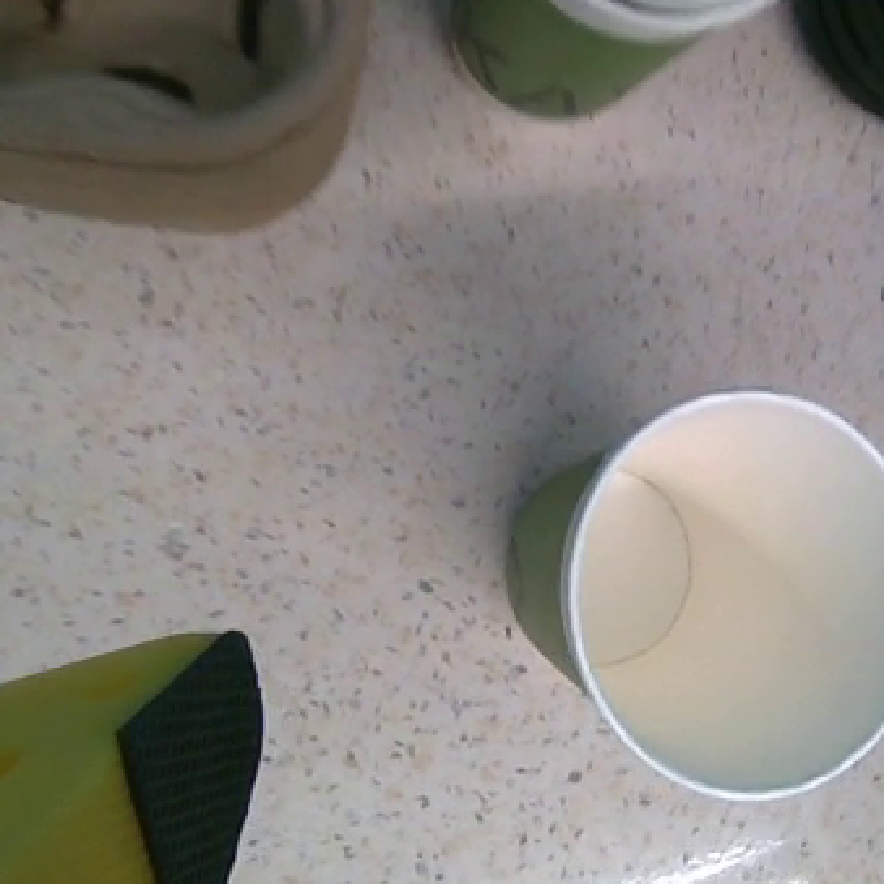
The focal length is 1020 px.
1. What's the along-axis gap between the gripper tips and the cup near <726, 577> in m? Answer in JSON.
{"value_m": 0.17}
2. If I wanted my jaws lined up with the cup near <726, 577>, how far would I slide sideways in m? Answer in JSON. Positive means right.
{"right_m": 0.04}
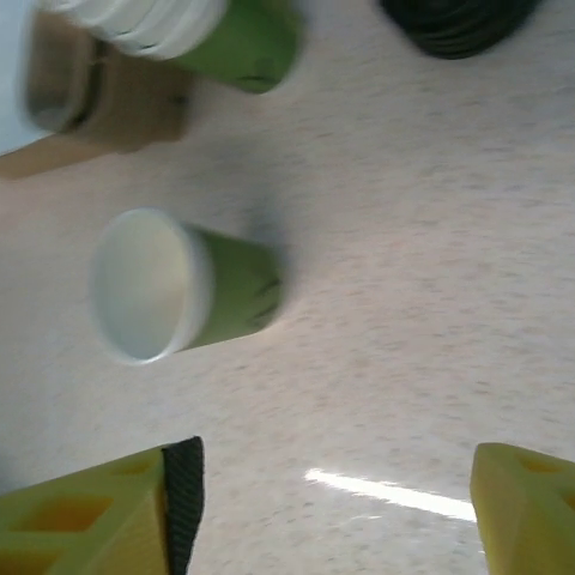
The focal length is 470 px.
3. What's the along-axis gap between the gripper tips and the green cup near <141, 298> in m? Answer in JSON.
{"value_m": 0.19}
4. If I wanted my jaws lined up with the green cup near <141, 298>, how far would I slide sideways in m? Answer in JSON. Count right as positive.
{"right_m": -0.12}
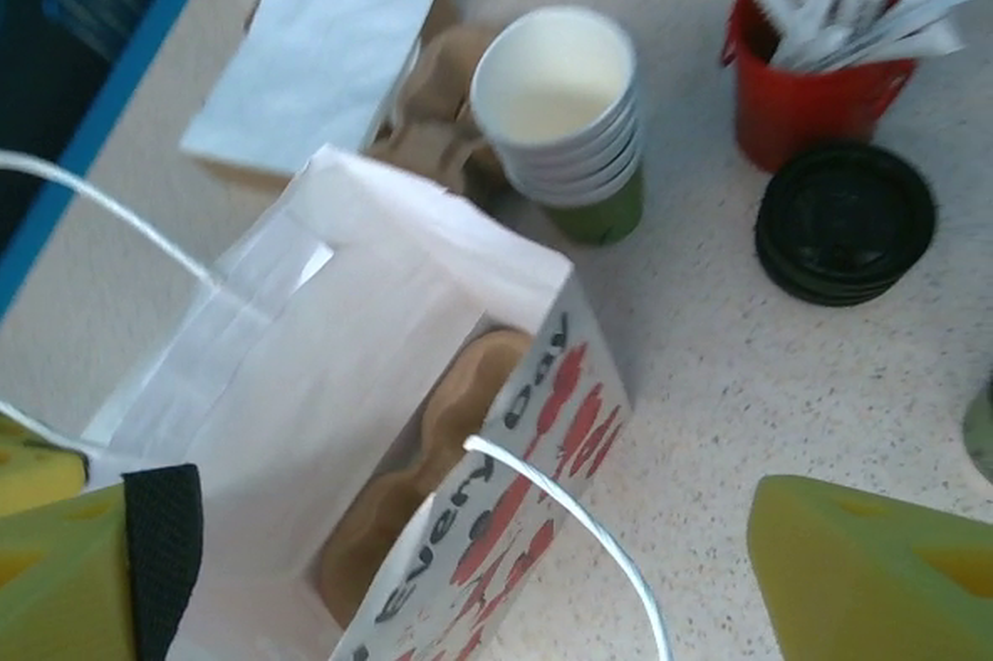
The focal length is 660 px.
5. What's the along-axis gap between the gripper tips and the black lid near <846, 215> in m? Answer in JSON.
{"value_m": 0.29}
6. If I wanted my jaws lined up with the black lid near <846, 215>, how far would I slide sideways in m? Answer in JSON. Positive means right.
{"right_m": 0.23}
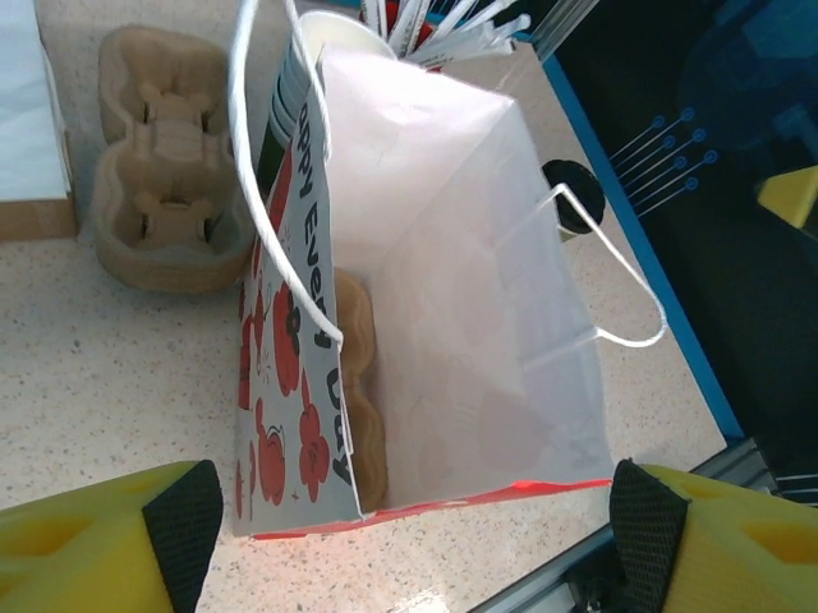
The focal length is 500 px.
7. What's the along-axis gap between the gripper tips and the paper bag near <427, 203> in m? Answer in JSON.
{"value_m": 0.28}
